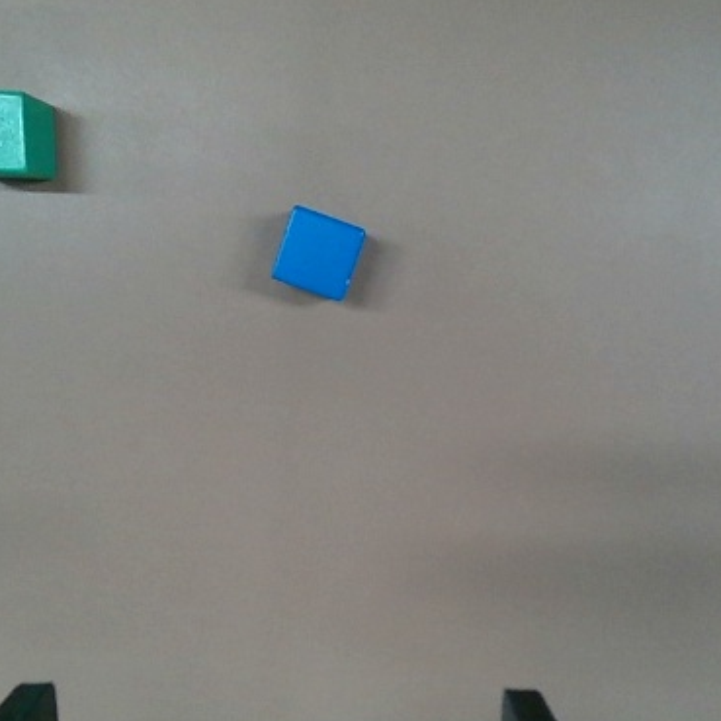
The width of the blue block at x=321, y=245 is 0.05 m.
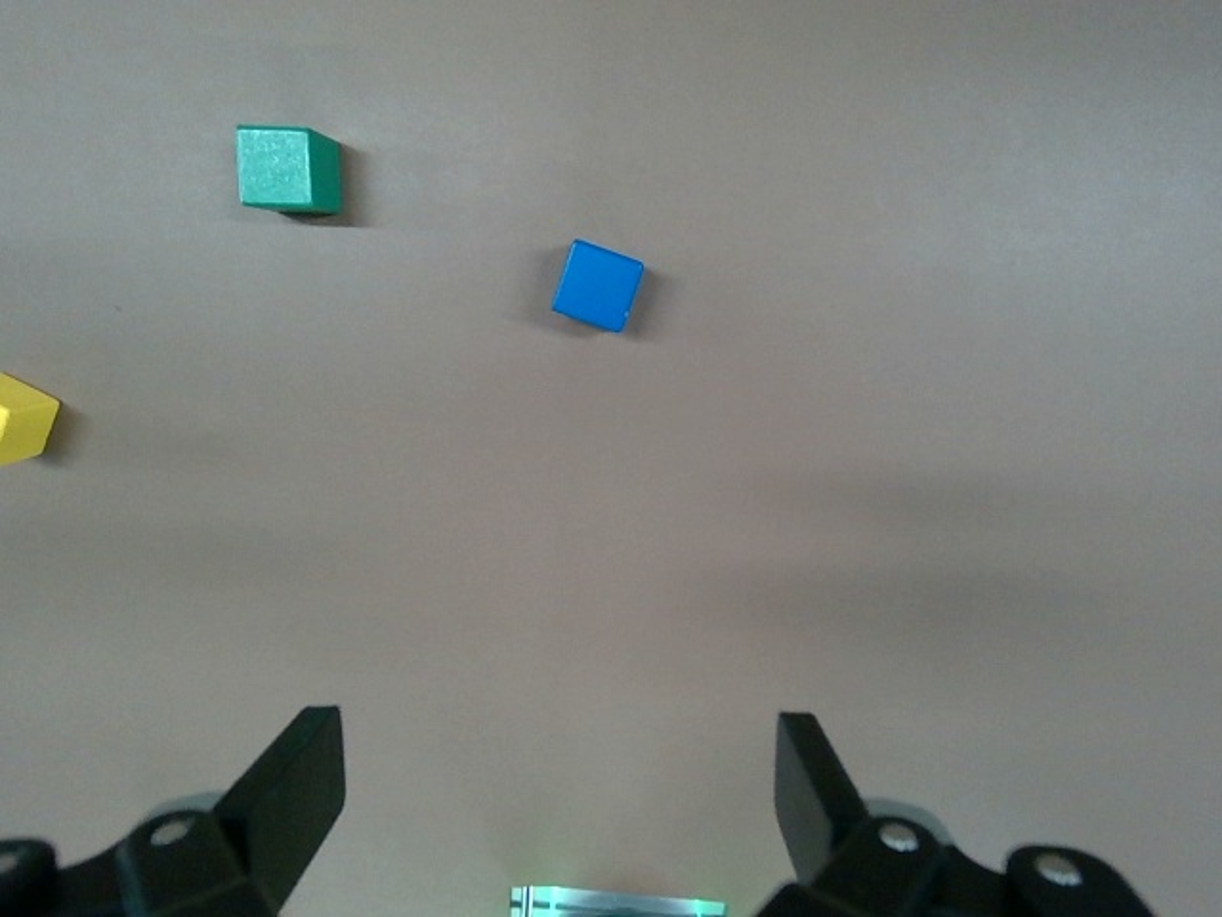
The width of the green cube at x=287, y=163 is 0.06 m.
